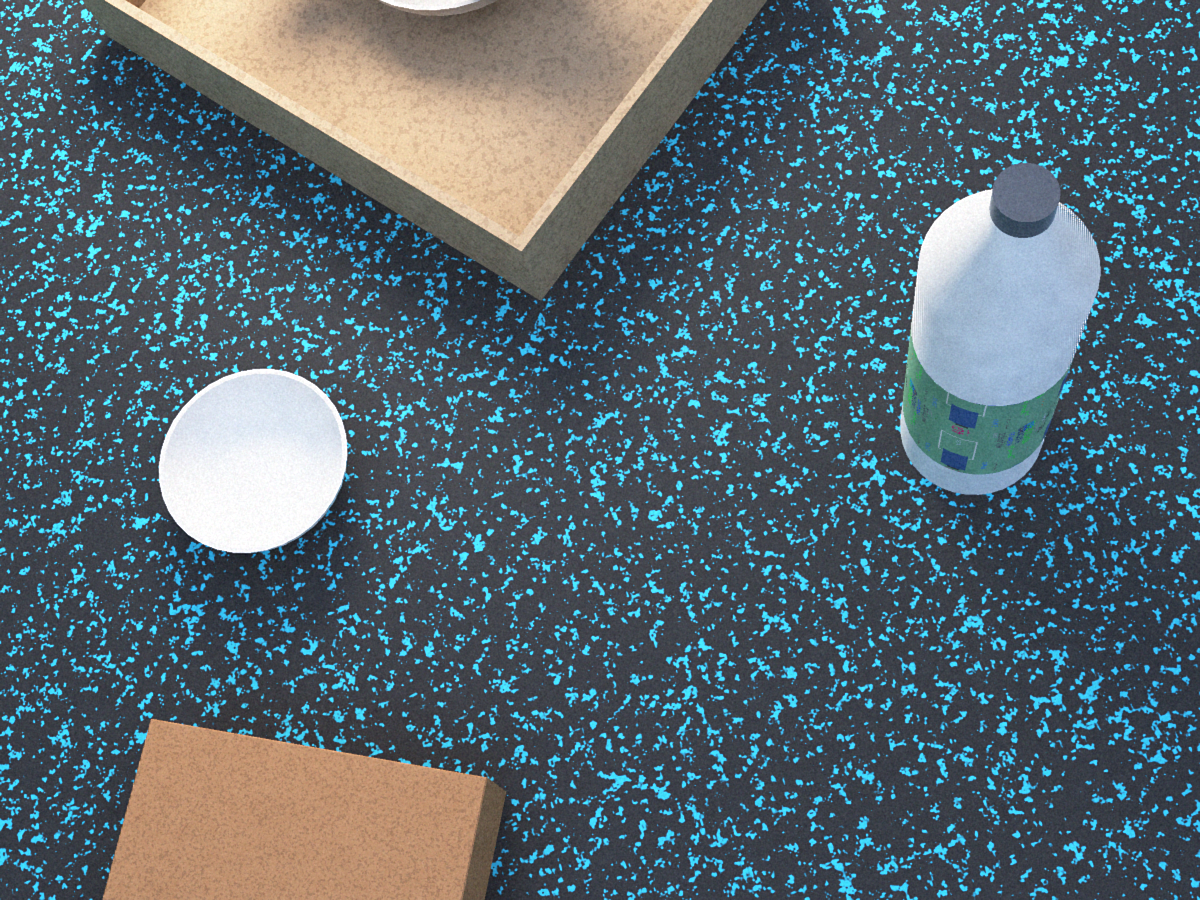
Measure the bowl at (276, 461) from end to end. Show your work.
Real size ~ 12.0 cm
Edge pixels: (160, 461), (346, 461)
Apparent size = 346 - 160 = 186 px
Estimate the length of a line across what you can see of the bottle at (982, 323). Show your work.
Real size ~ 8.7 cm
Edge pixels: (914, 299), (1073, 356)
Apparent size = sqrt((1073 - 914)**2 + (356 - 299)**2) = 169 px
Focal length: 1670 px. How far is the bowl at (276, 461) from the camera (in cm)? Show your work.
Distance = focal length * real size / apparent size = 1670 * 12.0 / 186 = 107.7 cm
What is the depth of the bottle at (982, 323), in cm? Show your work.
Distance = focal length * real size / apparent size = 1670 * 8.7 / 169 = 86.0 cm
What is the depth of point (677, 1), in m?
1.170
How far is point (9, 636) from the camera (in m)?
1.081
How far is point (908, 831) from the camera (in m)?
0.968
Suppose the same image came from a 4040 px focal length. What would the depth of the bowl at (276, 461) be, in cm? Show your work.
Distance = focal length * real size / apparent size = 4040 * 12.0 / 186 = 260.6 cm
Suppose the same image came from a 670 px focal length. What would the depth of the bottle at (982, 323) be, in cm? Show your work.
Distance = focal length * real size / apparent size = 670 * 8.7 / 169 = 34.5 cm
